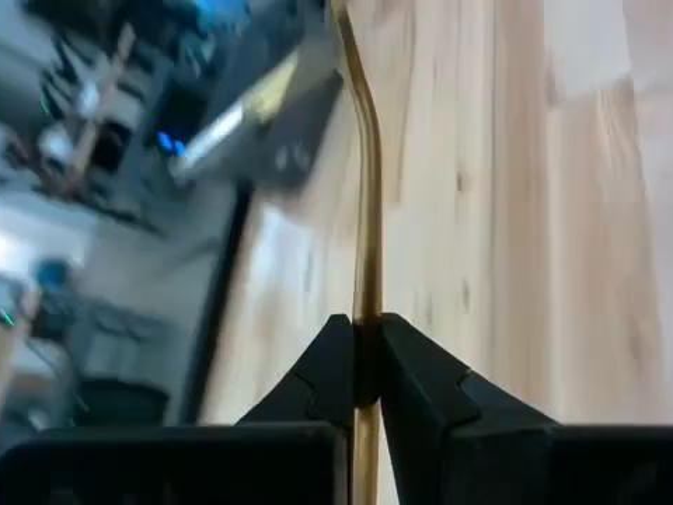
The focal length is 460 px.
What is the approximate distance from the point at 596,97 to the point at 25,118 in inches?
167.12

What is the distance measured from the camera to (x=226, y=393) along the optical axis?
1.431 feet

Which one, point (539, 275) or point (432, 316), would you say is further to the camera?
point (432, 316)

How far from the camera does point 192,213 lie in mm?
3435

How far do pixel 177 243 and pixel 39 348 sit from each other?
1.174 metres

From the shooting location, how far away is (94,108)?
3.165 meters

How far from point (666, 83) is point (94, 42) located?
13.913ft

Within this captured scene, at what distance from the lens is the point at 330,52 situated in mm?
455

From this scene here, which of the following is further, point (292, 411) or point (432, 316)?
point (432, 316)

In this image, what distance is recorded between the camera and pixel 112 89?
130.48 inches

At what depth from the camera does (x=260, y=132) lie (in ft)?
1.397

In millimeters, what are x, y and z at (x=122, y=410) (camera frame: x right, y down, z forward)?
(-1206, 889, 2502)

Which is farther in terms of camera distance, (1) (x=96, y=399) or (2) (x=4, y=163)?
(2) (x=4, y=163)

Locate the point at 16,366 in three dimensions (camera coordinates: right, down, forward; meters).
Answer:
(-1.948, 0.694, 2.672)

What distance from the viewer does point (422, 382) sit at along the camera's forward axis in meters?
0.071

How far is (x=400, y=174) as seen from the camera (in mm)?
349

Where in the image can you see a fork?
(363, 211)

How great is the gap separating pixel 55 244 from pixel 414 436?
4.450 meters
